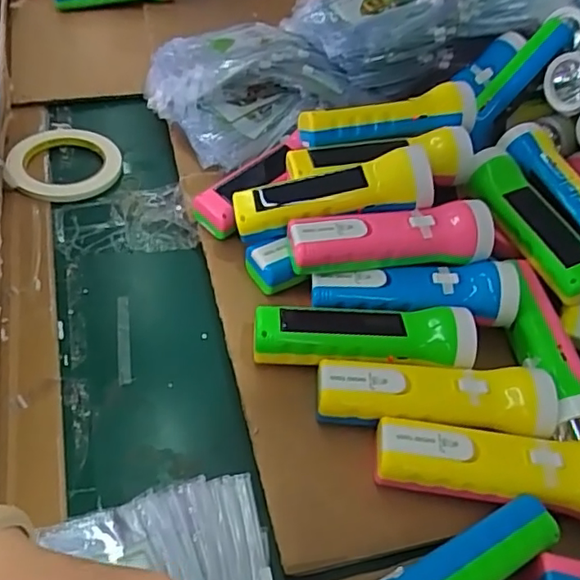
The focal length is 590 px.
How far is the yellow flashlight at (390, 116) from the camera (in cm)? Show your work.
Endpoints: (297, 124), (476, 103)
Physical size ≈ 16.2 cm
Size in the image = √((476 - 297)² + (124 - 103)²) = 180 px
Distance = focal length × physical size / size in the image = 590 × 16.2 / 180 = 53.1 cm
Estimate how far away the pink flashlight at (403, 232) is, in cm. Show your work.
Endpoints: (290, 252), (494, 227)
Physical size ≈ 16.6 cm
Size in the image = √((494 - 290)² + (252 - 227)²) = 206 px
Distance = focal length × physical size / size in the image = 590 × 16.6 / 206 = 47.5 cm
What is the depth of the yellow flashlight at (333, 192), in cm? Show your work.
Endpoints: (234, 210), (431, 173)
Physical size ≈ 16.5 cm
Size in the image = √((431 - 234)² + (210 - 173)²) = 200 px
Distance = focal length × physical size / size in the image = 590 × 16.5 / 200 = 48.7 cm
